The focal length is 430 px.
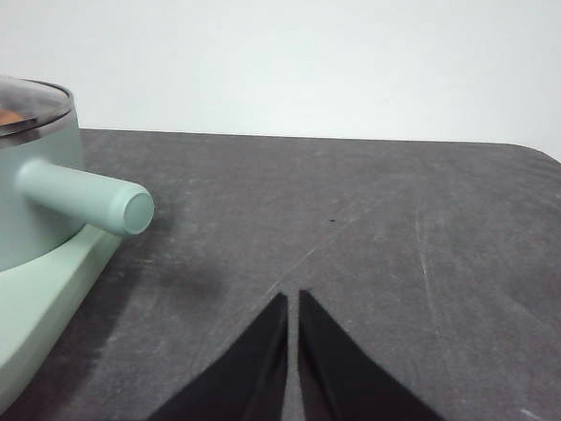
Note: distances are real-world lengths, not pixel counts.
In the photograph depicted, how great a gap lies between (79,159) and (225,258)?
5.95 inches

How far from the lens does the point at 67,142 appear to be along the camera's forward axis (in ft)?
0.991

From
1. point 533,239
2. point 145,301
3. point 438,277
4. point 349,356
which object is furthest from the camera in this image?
point 533,239

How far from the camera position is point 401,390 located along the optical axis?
7.5 centimetres

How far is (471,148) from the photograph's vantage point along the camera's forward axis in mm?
716

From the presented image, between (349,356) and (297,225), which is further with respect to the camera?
(297,225)

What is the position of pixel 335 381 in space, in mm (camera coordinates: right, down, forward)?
(10, 31, 77)

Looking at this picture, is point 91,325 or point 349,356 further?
point 91,325

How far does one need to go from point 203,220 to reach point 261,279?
12.3 cm

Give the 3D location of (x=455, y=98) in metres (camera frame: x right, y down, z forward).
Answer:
(0.289, -0.185, 0.699)

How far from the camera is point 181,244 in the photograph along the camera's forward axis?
16.56 inches

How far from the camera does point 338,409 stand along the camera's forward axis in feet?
0.229

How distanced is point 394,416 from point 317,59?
2.186 feet

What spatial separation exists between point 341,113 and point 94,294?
1.638ft

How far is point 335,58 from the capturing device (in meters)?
0.673

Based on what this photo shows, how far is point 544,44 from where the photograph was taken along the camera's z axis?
65.5cm

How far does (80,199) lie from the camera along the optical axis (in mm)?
251

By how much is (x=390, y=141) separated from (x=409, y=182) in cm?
18.0

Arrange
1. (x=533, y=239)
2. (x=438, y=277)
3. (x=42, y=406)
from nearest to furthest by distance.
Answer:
1. (x=42, y=406)
2. (x=438, y=277)
3. (x=533, y=239)

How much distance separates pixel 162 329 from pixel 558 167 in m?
0.633

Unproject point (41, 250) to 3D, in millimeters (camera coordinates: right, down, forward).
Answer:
(-162, 27, 298)

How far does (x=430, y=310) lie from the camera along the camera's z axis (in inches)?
13.69

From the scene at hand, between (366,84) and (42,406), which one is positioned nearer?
(42,406)
